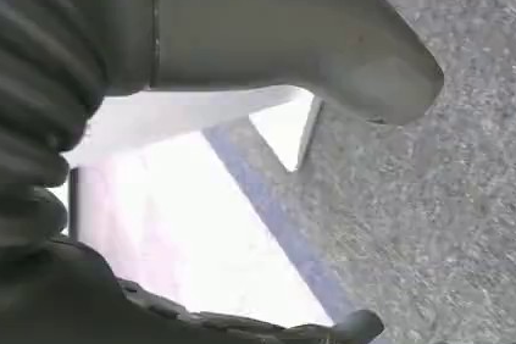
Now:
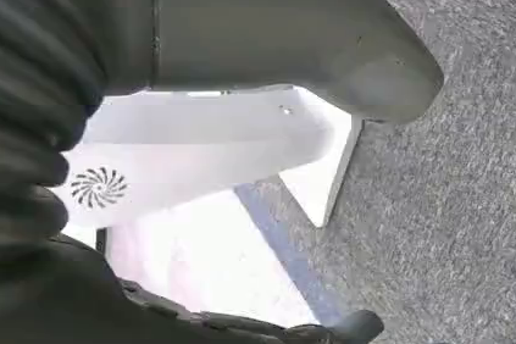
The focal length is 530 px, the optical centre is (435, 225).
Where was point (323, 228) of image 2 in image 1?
[296, 173]
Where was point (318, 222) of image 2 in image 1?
[291, 167]
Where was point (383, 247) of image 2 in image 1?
[356, 189]
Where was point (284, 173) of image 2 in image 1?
[255, 116]
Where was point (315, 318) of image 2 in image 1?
[292, 266]
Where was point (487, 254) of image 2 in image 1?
[457, 193]
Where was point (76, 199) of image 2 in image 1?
hidden
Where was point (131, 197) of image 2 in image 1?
[95, 136]
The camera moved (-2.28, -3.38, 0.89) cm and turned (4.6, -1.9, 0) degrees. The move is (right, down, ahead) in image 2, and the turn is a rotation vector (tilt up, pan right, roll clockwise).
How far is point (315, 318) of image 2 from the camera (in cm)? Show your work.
In image 1: (292, 266)
Lens distortion: small
With the camera's turn undone = (292, 266) rotated by (-4.6, 1.9, 0) degrees = (309, 309)
Parallax in y = 309 - 318 = -9 px, too small to triangulate
Depth ~ 149.5 cm
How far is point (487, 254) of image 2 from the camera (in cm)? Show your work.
In image 1: (457, 193)
Lens distortion: small
With the camera's turn undone = (457, 193) rotated by (-4.6, 1.9, 0) degrees = (475, 236)
Parallax in y = 236 - 254 = -18 px
Pixels from centre = 236 - 225 = 11 px
Depth = (focal length * move down - pixels from centre * move ahead) / parallax = (530 * (-3.38) - 11 * 0.89) / (-18) = (-1791.4 - 9.79) / (-18) = -1801.19 / (-18) = 100.1 cm
